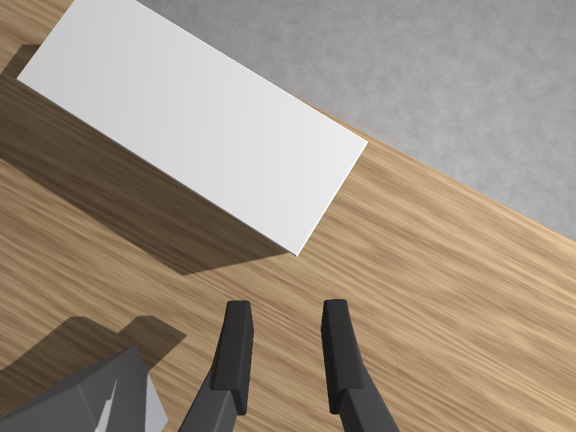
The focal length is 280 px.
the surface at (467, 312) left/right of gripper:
right
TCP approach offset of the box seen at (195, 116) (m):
0.081
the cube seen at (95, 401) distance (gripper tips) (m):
0.117
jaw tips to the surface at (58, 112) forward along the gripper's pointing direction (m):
0.146
